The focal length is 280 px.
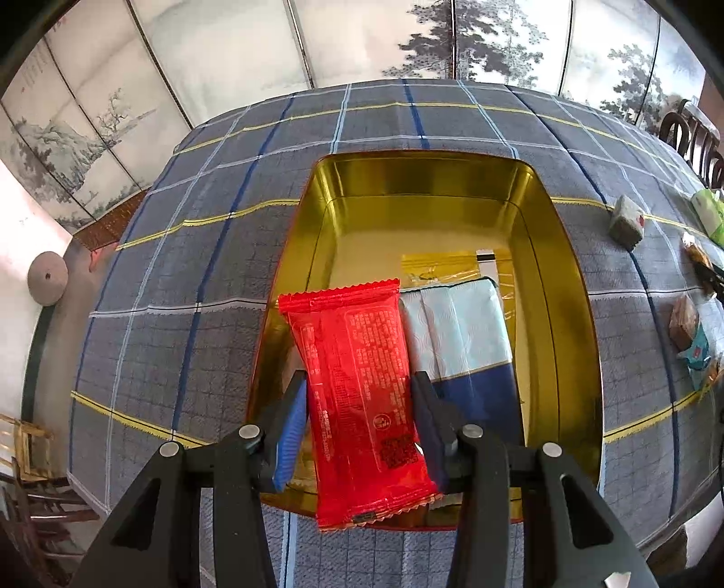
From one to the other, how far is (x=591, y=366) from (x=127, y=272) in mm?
443

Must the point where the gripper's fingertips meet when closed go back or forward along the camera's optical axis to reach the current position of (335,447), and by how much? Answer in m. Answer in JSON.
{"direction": "back", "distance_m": 0.027}

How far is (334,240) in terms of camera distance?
8.62 inches

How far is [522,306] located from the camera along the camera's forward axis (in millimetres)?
172

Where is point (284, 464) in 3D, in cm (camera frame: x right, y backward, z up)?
(-2.3, -7.2, -4.7)

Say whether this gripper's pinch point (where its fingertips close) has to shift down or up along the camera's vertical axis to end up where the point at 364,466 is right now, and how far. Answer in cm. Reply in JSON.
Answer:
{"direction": "down", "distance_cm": 3.0}

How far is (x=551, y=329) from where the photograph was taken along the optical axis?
0.16 metres

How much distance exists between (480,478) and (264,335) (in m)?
0.12

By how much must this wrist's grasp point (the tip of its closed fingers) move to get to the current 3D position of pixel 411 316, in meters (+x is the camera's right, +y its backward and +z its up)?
(0.026, -0.012, 0.030)

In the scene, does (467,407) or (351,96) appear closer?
(467,407)

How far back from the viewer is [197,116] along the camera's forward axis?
736 mm

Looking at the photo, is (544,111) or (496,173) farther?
(544,111)

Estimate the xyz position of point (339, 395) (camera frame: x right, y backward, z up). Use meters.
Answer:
(-0.009, -0.109, -0.036)

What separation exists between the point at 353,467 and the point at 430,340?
0.235 ft

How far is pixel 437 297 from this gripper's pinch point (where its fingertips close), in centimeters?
5.8

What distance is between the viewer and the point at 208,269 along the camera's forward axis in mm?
228

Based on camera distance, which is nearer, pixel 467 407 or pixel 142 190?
pixel 467 407

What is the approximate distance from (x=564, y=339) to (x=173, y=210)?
430mm

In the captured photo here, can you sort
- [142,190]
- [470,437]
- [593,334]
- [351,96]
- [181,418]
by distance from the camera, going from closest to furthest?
[470,437] → [593,334] → [181,418] → [351,96] → [142,190]

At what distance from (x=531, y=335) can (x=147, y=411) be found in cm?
30.5

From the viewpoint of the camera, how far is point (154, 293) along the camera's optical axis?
9.01 inches

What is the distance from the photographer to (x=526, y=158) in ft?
0.80

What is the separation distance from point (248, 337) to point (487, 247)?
19.3cm

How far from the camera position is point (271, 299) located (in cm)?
14.3

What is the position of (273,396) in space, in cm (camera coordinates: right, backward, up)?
(-4.5, -13.5, -4.6)

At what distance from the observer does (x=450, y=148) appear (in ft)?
0.86

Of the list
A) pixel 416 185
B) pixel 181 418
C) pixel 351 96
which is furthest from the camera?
pixel 351 96
